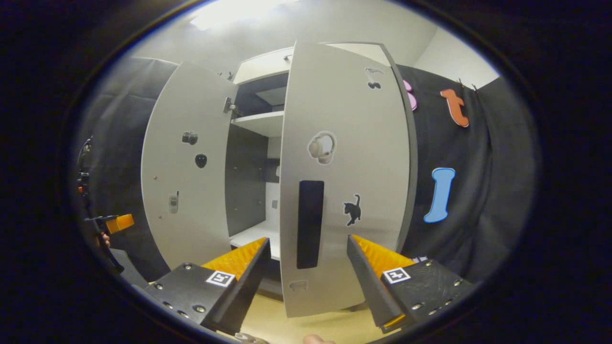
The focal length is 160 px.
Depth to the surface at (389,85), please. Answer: 247 mm
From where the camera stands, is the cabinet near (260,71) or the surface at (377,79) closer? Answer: the surface at (377,79)
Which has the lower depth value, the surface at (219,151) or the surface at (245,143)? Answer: the surface at (219,151)
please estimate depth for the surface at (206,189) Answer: 335 mm
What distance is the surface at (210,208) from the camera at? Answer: 348 mm
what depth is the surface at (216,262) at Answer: 86 mm
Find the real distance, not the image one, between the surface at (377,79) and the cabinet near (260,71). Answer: 349 mm
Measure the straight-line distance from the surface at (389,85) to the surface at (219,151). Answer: 472 mm
